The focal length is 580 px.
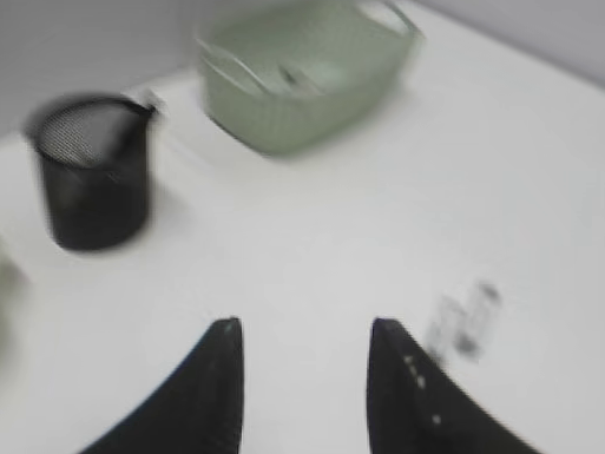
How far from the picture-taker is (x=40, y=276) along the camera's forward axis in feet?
1.358

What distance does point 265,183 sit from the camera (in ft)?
1.662

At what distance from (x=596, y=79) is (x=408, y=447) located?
2.546 ft

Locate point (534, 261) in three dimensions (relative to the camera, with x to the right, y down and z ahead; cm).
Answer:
(18.8, 2.7, 47.8)

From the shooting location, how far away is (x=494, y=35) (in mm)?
820

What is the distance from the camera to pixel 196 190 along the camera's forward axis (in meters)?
0.491

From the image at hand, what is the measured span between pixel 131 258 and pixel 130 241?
0.059 ft

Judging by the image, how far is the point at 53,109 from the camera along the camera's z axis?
412 millimetres

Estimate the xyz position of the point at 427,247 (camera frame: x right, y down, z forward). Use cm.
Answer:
(10.1, 1.6, 47.5)

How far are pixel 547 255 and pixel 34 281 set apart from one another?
398 mm

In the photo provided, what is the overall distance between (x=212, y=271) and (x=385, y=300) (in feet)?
0.424

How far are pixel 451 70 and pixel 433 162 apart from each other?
18.5 cm

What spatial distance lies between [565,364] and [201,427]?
1.284ft

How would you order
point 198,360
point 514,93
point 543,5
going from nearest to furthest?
point 198,360 < point 514,93 < point 543,5

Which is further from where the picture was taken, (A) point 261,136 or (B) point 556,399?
(A) point 261,136

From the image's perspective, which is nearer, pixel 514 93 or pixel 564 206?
pixel 564 206

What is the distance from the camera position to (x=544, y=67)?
704 millimetres

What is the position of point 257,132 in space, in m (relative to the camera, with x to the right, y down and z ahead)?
(-0.042, -0.088, 0.539)

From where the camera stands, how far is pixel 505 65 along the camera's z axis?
703 millimetres

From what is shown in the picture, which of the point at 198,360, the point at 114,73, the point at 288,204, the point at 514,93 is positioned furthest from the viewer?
the point at 514,93

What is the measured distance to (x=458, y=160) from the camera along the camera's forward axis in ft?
1.835

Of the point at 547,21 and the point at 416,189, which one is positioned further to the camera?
the point at 547,21

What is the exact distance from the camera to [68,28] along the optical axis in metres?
0.513
